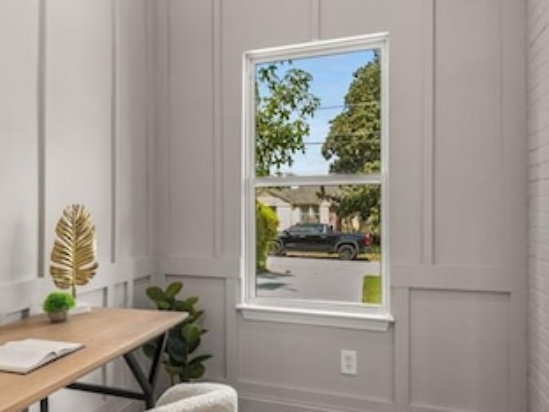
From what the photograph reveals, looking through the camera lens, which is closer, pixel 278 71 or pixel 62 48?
pixel 62 48

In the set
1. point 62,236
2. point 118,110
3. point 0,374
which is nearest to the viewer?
point 0,374

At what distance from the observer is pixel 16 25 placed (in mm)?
2000

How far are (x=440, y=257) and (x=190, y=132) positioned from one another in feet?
4.92

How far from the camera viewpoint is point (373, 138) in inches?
120

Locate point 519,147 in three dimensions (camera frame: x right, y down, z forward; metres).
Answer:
(1.11, -0.27, 2.80)

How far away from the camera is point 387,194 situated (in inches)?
118

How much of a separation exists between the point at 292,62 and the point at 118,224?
1347 millimetres

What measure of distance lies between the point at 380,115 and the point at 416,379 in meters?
1.37

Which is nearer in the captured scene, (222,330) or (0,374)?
(0,374)

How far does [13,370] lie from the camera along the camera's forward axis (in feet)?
4.34

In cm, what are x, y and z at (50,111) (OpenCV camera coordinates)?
(-97, -41, 220)

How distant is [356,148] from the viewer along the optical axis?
10.0ft

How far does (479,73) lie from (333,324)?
1442 mm

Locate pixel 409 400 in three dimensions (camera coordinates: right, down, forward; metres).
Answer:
(0.66, 0.99, 2.92)

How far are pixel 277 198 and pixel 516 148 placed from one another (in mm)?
1181

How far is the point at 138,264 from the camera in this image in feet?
9.71

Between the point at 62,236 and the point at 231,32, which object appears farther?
the point at 231,32

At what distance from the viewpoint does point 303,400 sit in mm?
3029

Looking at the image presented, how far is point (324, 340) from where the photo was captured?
9.92 feet

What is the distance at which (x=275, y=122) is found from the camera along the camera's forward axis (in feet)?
10.4

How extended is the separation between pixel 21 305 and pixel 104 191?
2.74ft

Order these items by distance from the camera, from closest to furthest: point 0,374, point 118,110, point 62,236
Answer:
point 0,374 < point 62,236 < point 118,110
